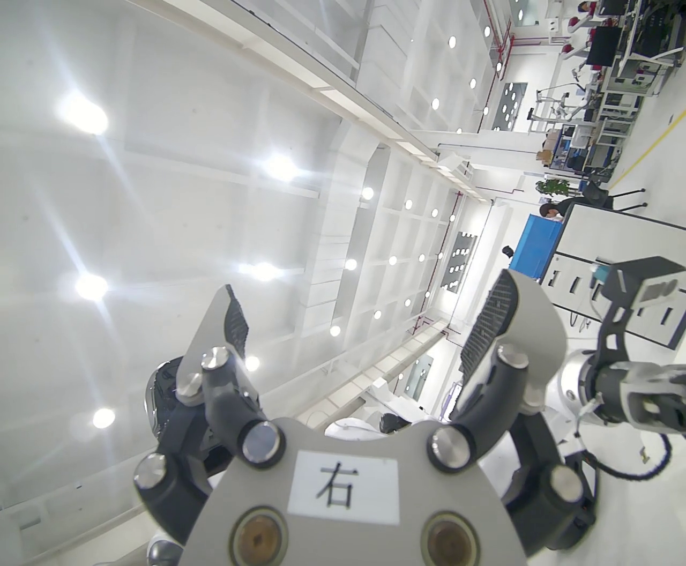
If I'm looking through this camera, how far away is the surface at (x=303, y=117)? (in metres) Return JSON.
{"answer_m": 3.522}

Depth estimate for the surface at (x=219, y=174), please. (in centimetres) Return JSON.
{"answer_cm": 285.3}

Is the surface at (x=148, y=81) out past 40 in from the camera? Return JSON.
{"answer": true}

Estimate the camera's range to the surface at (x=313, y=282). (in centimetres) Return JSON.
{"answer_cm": 445.2}

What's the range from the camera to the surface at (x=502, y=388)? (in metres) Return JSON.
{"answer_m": 0.078}

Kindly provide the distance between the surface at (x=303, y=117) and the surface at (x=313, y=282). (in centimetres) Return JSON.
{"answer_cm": 252.7}

